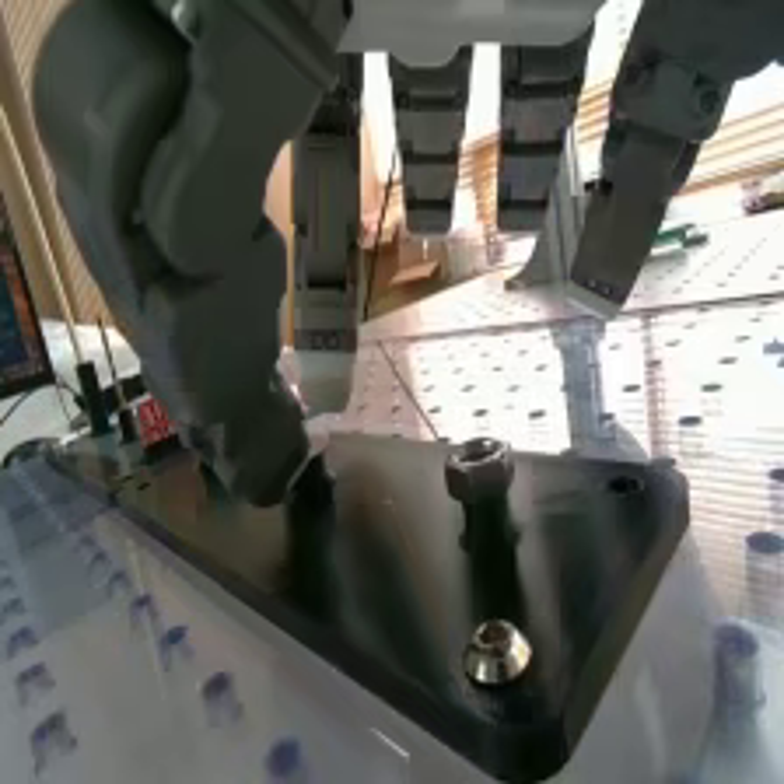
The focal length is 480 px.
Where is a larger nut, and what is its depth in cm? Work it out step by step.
Position in the image: (484, 470)
Opposite edges: (446, 470), (512, 470)
Apparent size = 512 - 446 = 66 px
Actual size: about 1.3 cm
Distance = focal length * actual size / apparent size = 480 * 1.3 / 66 = 9.5 cm
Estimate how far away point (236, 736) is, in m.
0.079
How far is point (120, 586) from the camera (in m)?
0.138
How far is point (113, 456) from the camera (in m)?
0.258
